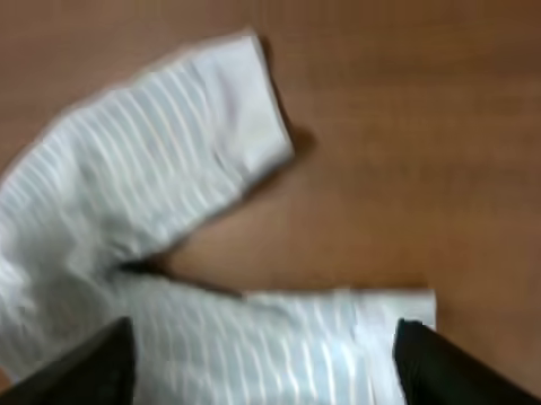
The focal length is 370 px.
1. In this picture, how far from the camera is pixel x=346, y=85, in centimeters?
Close to 16.7 cm.
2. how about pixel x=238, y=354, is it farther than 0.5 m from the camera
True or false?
False
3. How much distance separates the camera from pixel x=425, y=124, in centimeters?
About 15.5 cm from the camera.
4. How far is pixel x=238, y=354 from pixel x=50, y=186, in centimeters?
Around 17.0 cm.
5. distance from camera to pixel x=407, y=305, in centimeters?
I'd estimate 16.3 cm.
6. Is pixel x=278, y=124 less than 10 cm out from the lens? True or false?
False
